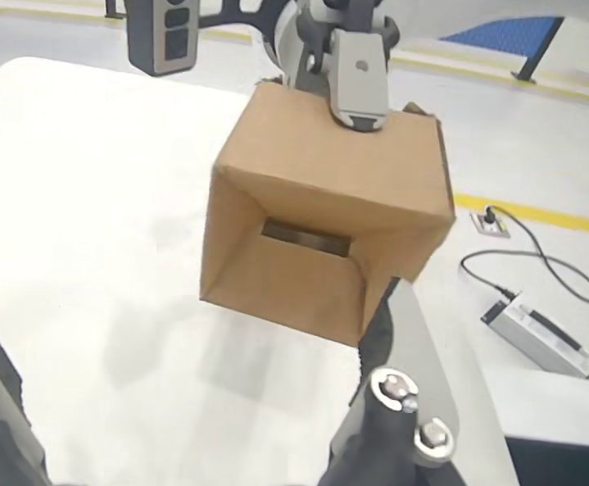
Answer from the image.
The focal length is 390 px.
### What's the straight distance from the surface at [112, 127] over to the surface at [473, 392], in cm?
Approximately 46.1 centimetres.

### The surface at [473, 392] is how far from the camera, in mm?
Approximately 333 millimetres.

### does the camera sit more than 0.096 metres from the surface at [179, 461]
Yes.

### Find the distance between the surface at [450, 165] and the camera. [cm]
Approximately 198.4 centimetres.

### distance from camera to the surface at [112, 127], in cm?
Approximately 46.0 centimetres.

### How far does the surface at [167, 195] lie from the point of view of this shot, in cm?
Approximately 39.4 centimetres.

